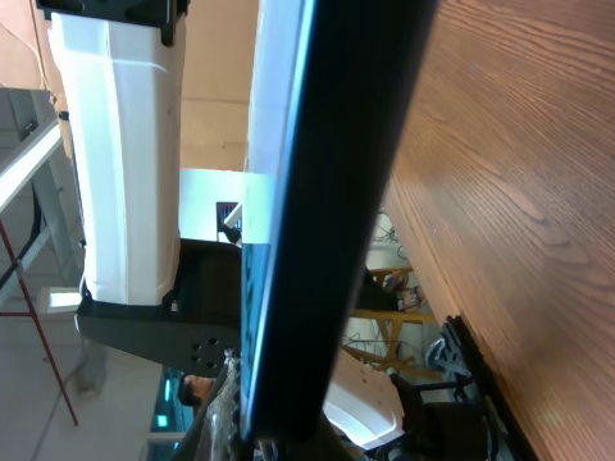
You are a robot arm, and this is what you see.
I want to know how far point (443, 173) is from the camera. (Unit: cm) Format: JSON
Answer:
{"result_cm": 65.8}
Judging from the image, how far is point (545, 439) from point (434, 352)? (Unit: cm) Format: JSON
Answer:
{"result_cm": 18.9}
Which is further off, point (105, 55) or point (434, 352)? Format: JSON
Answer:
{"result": "point (434, 352)"}
